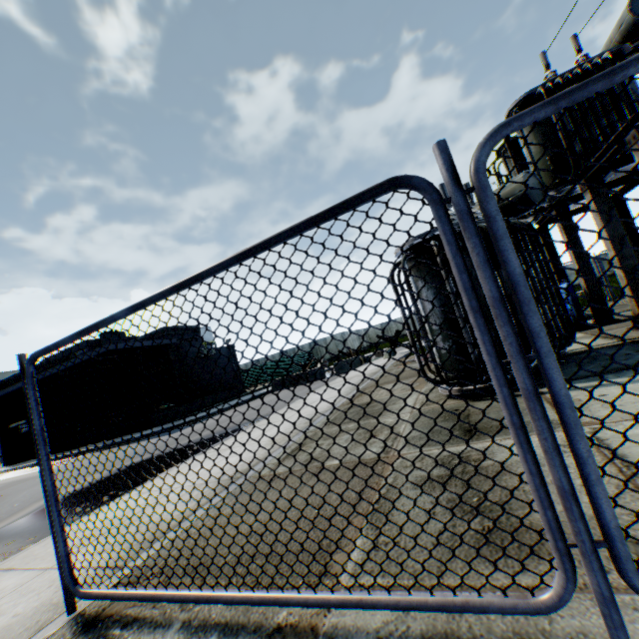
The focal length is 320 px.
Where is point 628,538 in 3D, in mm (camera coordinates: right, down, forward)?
(1695, 1202, 1753)

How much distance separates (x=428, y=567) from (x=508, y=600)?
2.20 feet

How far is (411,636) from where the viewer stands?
1.57m

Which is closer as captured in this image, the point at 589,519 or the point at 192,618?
the point at 589,519

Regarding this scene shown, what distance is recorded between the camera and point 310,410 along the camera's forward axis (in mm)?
9102

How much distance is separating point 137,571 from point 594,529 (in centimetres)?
369

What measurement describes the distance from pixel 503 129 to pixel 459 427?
12.4ft

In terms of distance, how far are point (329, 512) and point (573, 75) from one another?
11550 millimetres

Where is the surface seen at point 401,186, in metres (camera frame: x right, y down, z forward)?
(0.40, -0.65, 1.55)

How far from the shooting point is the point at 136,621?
7.54 ft

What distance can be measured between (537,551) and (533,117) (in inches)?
89.6

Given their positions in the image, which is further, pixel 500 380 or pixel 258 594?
pixel 258 594

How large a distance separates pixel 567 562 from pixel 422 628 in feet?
2.61

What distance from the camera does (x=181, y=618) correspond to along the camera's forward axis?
7.18 feet

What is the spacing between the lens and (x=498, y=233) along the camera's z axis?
4.50 feet

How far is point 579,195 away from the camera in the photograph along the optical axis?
29.3 ft

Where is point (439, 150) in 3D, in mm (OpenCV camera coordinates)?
(551, -775, 1463)

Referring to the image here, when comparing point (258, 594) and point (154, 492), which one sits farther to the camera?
point (154, 492)

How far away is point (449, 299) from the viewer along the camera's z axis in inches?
219

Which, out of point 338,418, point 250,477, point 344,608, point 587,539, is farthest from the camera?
point 338,418

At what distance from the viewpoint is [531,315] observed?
4.36ft

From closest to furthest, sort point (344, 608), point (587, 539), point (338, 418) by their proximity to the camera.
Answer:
1. point (587, 539)
2. point (344, 608)
3. point (338, 418)

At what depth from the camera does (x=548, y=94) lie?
8.59 meters
